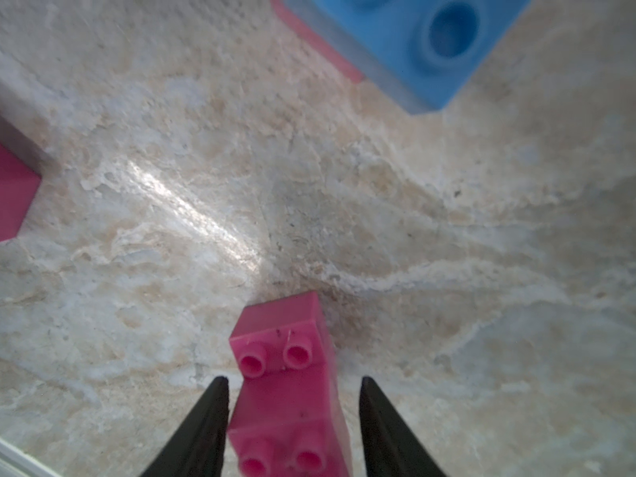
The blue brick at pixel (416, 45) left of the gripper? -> No.
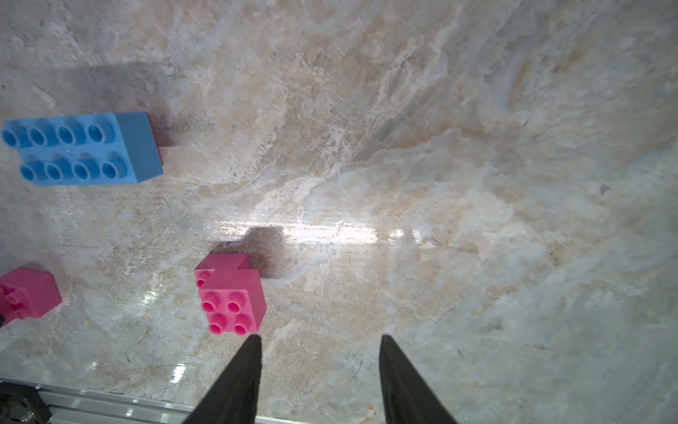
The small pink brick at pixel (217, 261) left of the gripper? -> Yes.
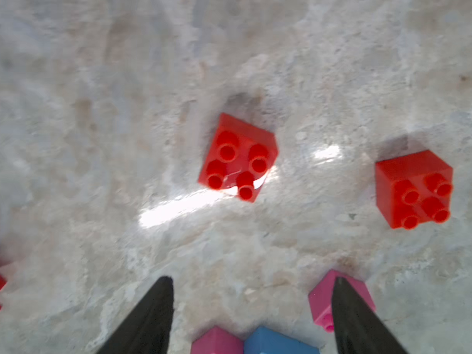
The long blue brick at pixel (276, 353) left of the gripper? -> No.
